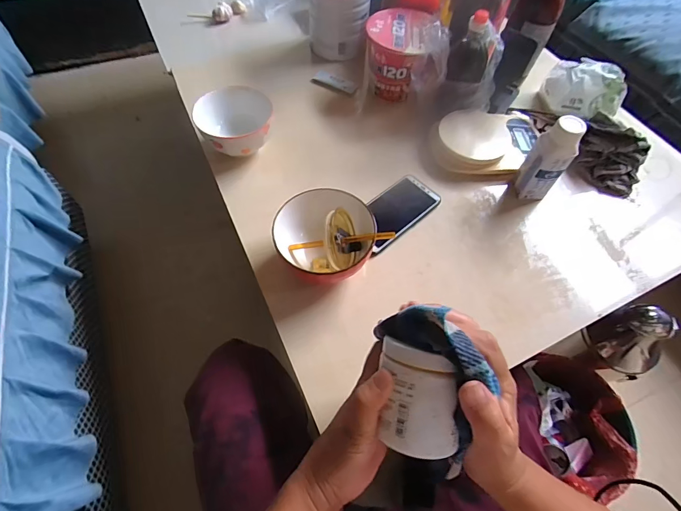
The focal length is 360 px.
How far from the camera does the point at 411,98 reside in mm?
710

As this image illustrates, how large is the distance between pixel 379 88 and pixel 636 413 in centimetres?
119.2

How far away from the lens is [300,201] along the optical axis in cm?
50.1

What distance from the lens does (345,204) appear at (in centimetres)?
49.6

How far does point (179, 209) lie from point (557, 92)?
3.569ft

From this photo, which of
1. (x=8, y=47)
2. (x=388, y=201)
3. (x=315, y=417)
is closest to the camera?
(x=315, y=417)

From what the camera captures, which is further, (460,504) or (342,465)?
(460,504)

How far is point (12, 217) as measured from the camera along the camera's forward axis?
0.710 meters

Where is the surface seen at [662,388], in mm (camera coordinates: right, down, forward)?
(880, 365, 995)

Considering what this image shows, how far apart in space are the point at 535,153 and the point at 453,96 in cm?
17.9

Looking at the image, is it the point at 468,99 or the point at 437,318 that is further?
the point at 468,99

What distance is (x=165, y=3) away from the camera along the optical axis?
90.0 cm

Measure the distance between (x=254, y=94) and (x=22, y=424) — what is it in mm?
619

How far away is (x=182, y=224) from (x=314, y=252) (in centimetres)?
82.1

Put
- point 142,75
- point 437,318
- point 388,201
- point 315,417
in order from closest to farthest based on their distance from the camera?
point 437,318
point 315,417
point 388,201
point 142,75

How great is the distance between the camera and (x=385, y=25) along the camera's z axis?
2.208ft

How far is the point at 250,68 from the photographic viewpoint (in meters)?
0.842

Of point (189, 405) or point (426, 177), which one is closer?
point (189, 405)

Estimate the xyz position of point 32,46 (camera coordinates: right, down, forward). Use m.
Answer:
(-1.268, -0.860, 1.496)

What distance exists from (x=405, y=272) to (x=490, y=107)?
39.3cm

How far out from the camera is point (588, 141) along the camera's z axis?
2.026 ft

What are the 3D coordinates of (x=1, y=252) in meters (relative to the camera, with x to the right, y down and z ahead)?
(-0.617, -0.006, 0.661)

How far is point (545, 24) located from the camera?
25.59 inches
